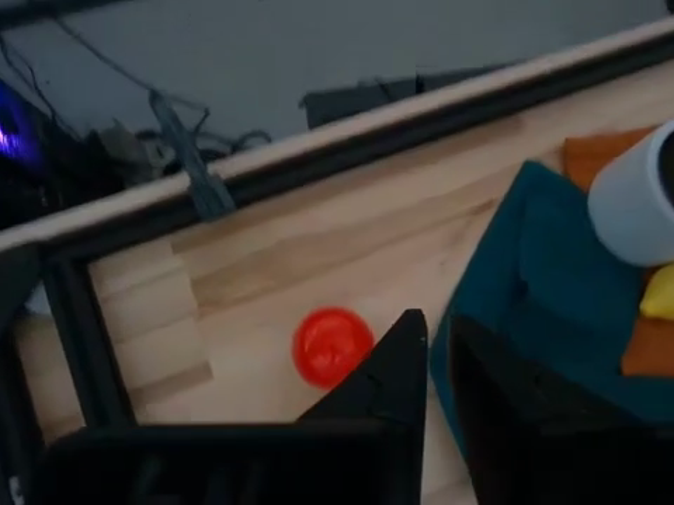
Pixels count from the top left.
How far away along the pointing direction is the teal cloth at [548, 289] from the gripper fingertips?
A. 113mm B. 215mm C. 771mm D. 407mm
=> B
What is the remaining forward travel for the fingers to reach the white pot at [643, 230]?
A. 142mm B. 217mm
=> B
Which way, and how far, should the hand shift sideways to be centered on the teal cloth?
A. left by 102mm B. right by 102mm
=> B
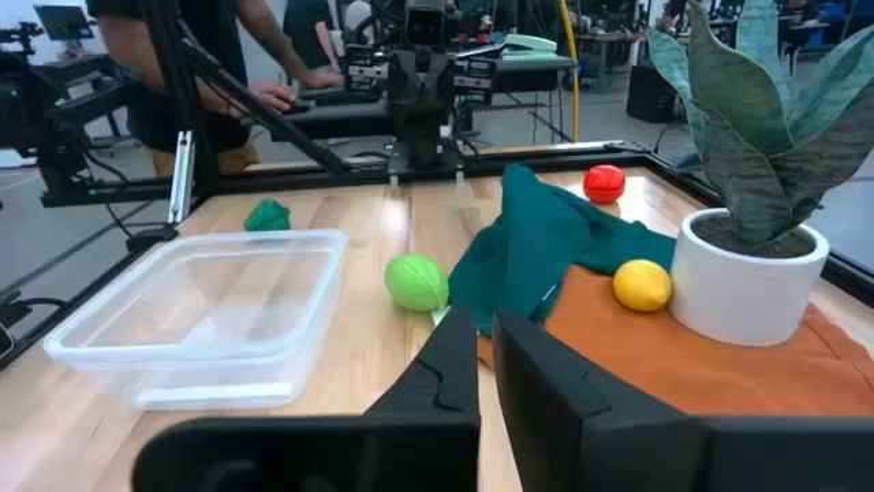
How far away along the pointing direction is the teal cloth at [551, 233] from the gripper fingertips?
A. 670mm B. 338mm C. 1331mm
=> B
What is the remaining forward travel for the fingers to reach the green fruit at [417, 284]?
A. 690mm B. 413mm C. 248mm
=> C
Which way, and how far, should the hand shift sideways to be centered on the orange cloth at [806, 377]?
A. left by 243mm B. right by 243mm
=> B
